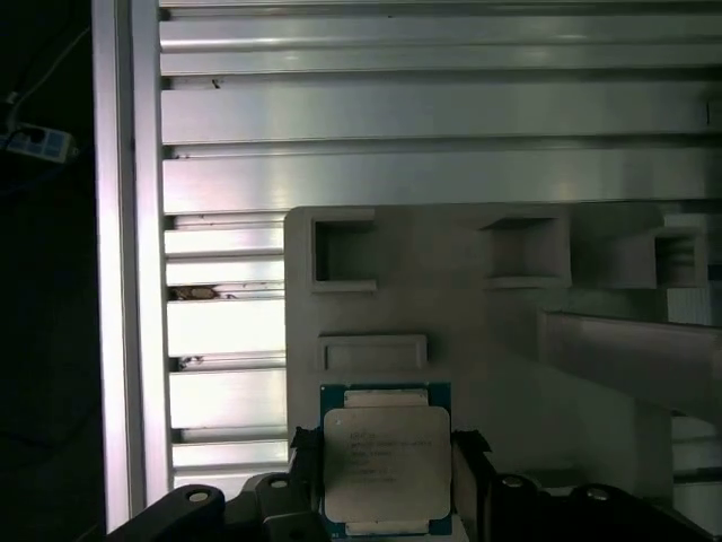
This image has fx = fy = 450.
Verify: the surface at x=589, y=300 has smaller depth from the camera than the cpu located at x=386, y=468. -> no
